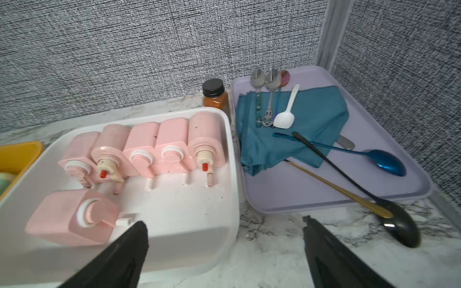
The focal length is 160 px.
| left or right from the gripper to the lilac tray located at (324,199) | Right. |
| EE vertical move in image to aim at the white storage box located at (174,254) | Down. |
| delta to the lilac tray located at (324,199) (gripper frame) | 15.1 cm right / 9.8 cm down / 12.1 cm forward. |
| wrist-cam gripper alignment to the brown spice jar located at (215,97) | 2.0 cm left / 1.9 cm up. |
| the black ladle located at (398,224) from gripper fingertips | 25.1 cm. |
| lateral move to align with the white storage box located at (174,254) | 7.2 cm left. |
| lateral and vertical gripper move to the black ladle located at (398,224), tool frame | 22.0 cm right / 9.3 cm down. |
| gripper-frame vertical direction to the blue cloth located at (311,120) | Down. |
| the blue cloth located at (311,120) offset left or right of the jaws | 18.2 cm right. |
